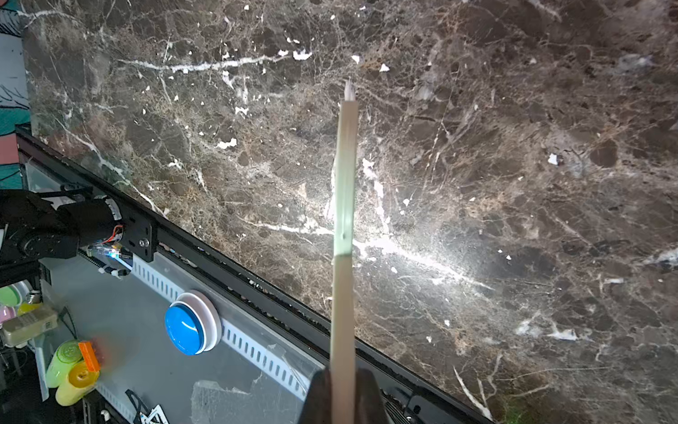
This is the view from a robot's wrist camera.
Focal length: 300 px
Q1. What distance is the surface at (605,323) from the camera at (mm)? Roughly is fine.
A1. 233 millimeters

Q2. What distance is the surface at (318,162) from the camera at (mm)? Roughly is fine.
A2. 314 millimeters

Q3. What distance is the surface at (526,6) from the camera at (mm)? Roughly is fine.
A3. 214 millimeters

